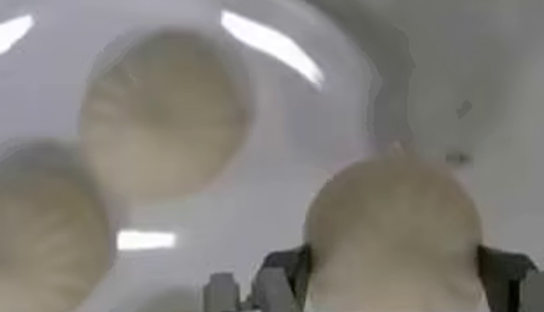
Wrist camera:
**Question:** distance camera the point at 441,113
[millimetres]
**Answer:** 403mm

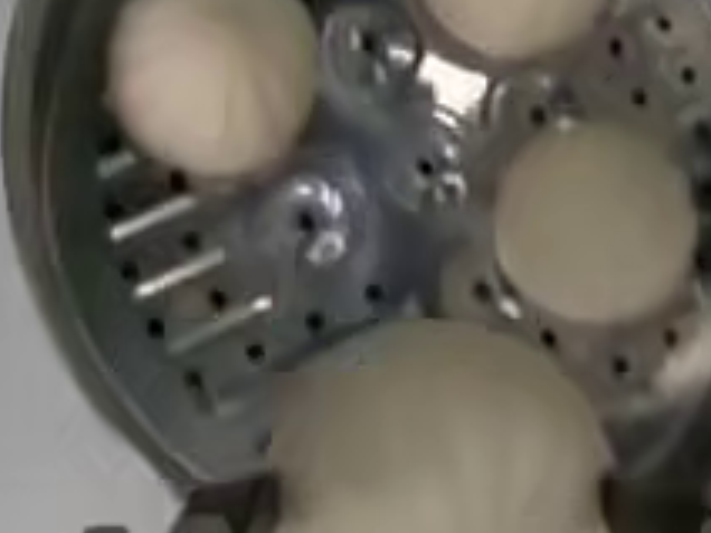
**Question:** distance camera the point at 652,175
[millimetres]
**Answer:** 387mm

